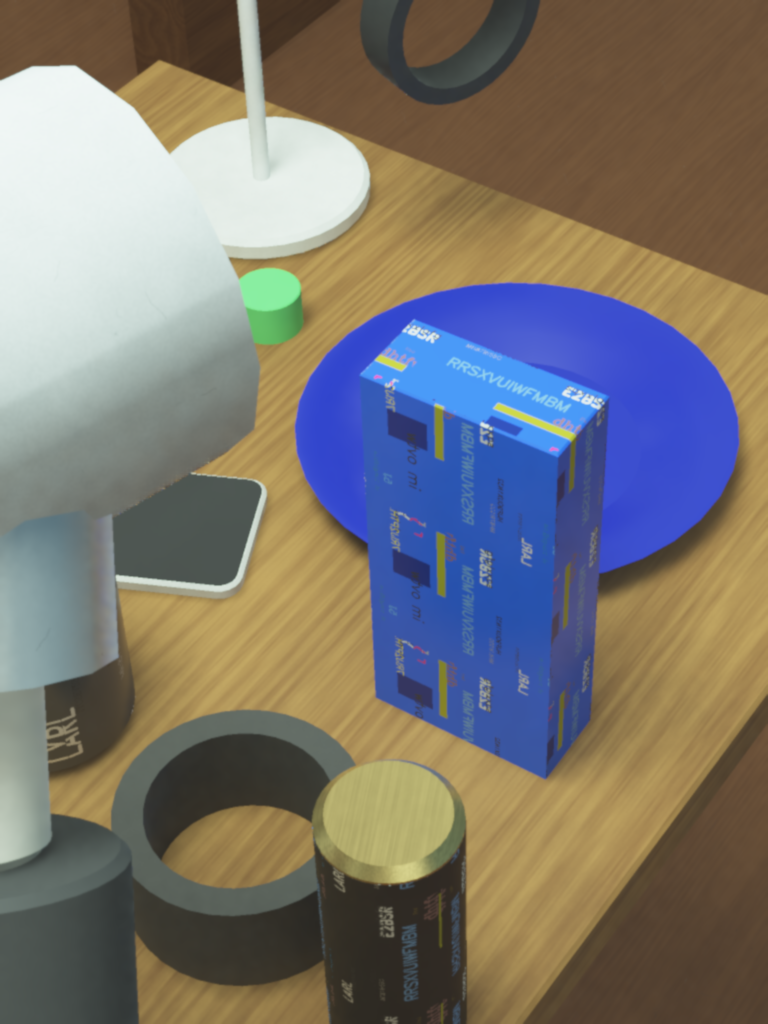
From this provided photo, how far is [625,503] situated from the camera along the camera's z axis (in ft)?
3.353

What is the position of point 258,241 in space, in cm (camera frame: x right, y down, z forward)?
(-6.8, -14.6, 116.3)

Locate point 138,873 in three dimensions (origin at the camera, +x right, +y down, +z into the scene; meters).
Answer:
(-0.094, 0.139, 0.828)

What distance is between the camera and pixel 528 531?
0.817 m

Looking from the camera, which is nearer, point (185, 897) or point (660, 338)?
point (185, 897)

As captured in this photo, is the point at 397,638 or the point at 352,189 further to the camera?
the point at 352,189

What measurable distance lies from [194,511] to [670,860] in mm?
1040

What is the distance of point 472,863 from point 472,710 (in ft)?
0.217

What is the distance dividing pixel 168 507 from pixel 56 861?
0.526 metres

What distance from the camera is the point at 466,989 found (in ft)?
2.659

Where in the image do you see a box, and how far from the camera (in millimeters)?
[483,542], 837 millimeters

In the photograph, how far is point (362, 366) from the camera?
1.086m

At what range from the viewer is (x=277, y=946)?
0.832m

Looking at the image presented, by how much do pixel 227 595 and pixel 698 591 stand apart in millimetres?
216

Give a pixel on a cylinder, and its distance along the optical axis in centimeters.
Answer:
(272, 305), 110.7 centimeters

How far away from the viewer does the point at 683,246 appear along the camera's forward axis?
2.583 m

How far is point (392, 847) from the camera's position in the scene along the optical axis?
72.8 cm

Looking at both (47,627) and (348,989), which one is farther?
(348,989)

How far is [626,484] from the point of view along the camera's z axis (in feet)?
3.394
